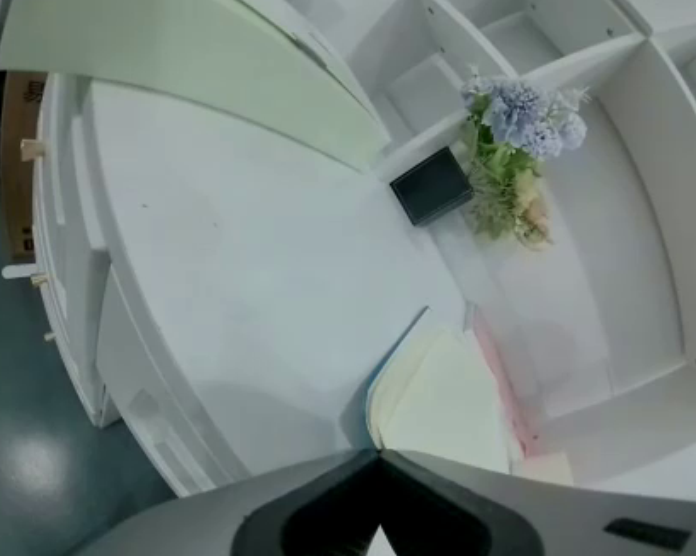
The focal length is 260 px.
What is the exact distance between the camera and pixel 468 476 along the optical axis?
64mm

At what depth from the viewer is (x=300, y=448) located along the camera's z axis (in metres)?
0.089

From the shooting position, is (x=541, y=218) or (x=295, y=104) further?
(x=541, y=218)

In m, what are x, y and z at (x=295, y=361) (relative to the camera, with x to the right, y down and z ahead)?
(-0.024, 0.036, 0.109)

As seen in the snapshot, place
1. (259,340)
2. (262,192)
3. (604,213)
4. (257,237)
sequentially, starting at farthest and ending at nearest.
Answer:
(604,213), (262,192), (257,237), (259,340)

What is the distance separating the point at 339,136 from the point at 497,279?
0.464 m

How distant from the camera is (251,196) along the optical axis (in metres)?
0.139

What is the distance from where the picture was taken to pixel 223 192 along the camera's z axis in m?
0.123

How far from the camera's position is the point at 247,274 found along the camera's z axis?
0.368ft

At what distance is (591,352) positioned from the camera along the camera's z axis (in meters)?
0.439

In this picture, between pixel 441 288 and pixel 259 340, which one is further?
pixel 441 288

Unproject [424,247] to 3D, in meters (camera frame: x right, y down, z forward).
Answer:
(0.130, -0.055, 0.436)

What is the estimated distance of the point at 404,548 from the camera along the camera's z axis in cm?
6.6

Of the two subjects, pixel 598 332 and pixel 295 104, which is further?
pixel 598 332

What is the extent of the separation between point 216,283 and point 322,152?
0.649 ft

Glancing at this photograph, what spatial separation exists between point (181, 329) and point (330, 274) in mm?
98

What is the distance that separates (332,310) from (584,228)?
0.599 meters

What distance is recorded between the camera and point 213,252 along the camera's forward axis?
10.3 centimetres

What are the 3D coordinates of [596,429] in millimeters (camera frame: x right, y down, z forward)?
(567, 327, 365)

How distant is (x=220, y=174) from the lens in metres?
0.128

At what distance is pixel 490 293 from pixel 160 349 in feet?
1.962

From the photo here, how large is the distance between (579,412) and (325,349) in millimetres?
737

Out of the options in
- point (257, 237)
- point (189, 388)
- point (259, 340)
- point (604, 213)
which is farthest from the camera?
point (604, 213)
